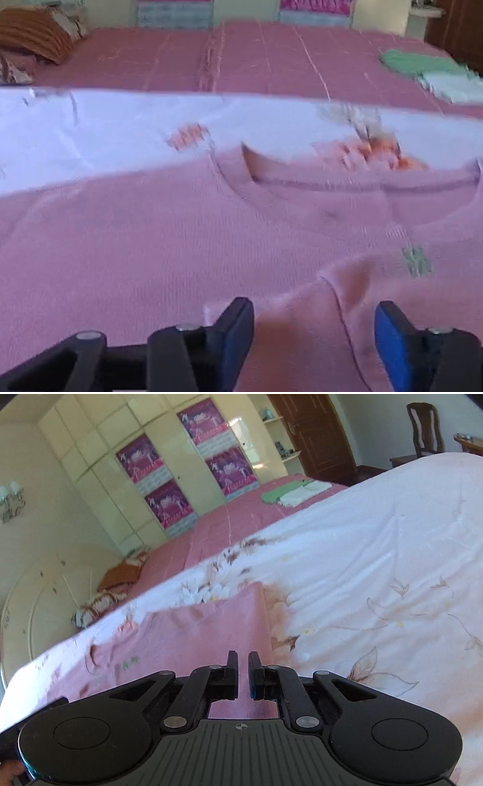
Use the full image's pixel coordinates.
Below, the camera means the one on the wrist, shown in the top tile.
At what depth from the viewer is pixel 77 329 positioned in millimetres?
164

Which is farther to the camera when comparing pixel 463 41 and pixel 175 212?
pixel 463 41

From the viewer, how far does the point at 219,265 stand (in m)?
0.20

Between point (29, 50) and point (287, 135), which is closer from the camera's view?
point (287, 135)

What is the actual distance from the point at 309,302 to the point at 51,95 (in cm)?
28.5

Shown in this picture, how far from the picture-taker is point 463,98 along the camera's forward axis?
1.14 m

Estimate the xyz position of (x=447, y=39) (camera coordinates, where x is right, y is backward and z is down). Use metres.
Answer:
(1.361, -2.718, -1.076)

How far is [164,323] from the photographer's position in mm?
171

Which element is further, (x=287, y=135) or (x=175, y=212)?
(x=287, y=135)

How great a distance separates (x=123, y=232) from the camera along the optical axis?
215mm

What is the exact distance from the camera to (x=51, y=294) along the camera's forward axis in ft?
0.58

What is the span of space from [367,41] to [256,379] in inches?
67.05

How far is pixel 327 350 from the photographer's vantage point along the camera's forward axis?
0.16m

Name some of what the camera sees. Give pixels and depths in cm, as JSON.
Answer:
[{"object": "bed", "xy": [237, 57], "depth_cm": 130.4}, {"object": "quilt", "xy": [24, 130], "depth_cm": 30.1}, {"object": "sweater", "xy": [145, 253], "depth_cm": 20.4}]

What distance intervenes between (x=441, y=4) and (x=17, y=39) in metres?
2.51

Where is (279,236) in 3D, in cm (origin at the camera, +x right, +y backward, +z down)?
(1.8, -22.2, 2.0)

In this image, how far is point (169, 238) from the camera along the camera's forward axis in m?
0.21

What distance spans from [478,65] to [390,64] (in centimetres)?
197.8
